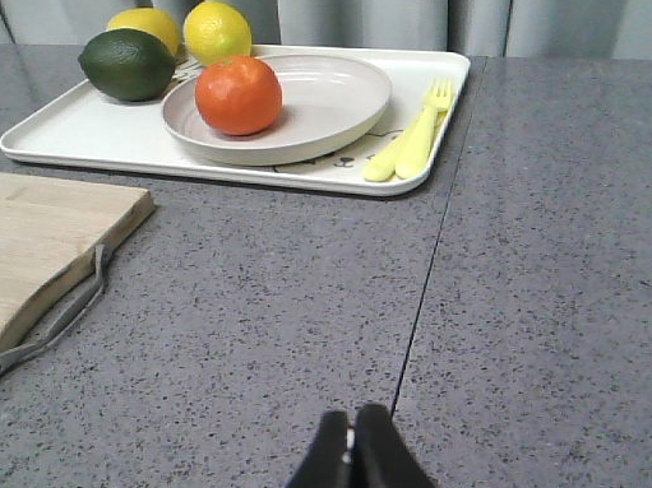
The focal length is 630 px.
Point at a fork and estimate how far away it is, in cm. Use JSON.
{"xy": [412, 159], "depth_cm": 47.6}
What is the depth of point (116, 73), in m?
0.581
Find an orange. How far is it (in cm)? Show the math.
Pixel: (240, 102)
Endpoints: (195, 95), (281, 95)
Size in pixels = 281 - 195 = 86 px
True size ≈ 6.9 cm
Distance = focal length × true size / size in pixels = 630 × 6.9 / 86 = 50.5 cm
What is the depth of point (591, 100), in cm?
56.6
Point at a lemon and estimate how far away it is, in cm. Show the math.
Pixel: (217, 31)
Endpoints: (184, 39), (248, 22)
Size in pixels = √((248 - 184)² + (39 - 22)²) = 66 px
True size ≈ 6.7 cm
Distance = focal length × true size / size in pixels = 630 × 6.7 / 66 = 64.0 cm
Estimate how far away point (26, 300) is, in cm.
36.6
